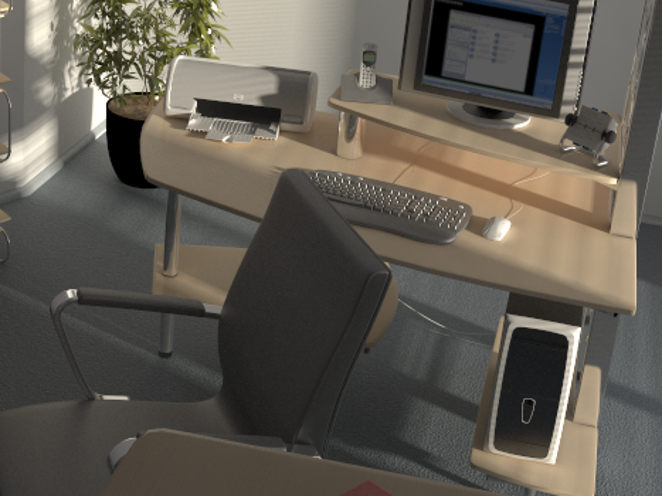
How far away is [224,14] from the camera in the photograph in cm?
489

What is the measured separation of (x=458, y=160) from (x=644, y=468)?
1041 mm

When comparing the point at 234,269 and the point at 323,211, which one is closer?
the point at 323,211

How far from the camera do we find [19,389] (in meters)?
3.75

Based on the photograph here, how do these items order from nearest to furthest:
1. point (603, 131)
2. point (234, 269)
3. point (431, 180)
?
point (603, 131), point (431, 180), point (234, 269)

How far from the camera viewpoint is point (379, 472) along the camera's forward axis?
104 cm

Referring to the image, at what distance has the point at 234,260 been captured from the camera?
3968 mm

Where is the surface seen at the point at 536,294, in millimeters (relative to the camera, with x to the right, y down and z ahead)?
(488, 110, 2972)

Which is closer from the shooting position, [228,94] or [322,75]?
[228,94]

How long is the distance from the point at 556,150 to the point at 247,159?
86 cm

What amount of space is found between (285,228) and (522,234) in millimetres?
867

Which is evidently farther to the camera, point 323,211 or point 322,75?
point 322,75

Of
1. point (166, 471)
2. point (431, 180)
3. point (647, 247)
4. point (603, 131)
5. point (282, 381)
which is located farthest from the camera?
point (647, 247)

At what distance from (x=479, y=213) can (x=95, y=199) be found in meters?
2.05

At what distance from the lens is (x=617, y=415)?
3.87 meters

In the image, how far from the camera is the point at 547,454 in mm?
3348

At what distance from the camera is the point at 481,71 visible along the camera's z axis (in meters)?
3.46

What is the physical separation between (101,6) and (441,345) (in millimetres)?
1811

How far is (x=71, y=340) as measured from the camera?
4.00 m

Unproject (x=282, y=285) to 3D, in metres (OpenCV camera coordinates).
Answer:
(-0.09, 0.07, 2.56)

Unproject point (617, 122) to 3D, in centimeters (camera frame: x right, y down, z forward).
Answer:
(85, -37, 365)

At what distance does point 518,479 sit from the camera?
10.9 ft

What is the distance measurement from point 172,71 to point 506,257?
121 centimetres
